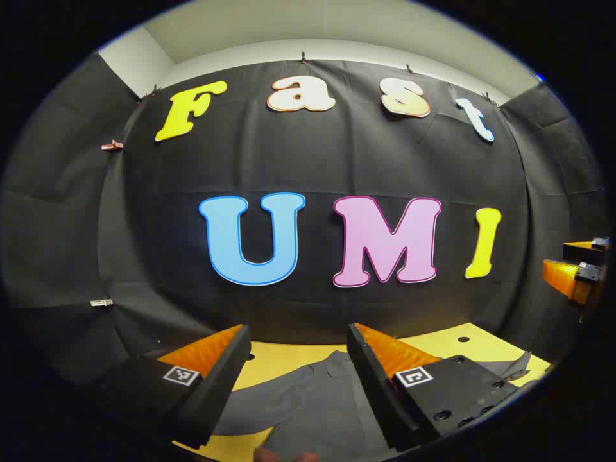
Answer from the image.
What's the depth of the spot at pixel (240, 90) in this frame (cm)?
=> 58.9 cm
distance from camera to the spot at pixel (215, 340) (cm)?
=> 10.9 cm
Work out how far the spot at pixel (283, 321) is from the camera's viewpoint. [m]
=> 0.645 m
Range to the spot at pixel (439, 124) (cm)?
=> 57.0 cm
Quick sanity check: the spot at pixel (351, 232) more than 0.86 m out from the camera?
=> no
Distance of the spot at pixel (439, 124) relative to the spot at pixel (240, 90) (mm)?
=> 780 mm
